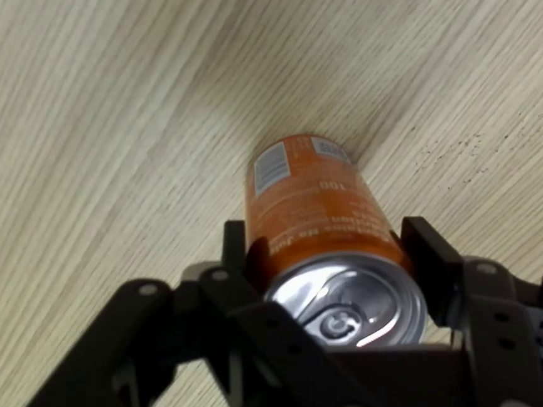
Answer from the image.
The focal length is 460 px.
From where the picture was taken, the spot at pixel (x=378, y=334) is about 14 centimetres away.
A string stretched from the spot at pixel (x=435, y=364) to the spot at pixel (x=331, y=383) would measure 3 centimetres.
The estimated depth of the spot at pixel (x=95, y=110) from the camera is 21 centimetres.
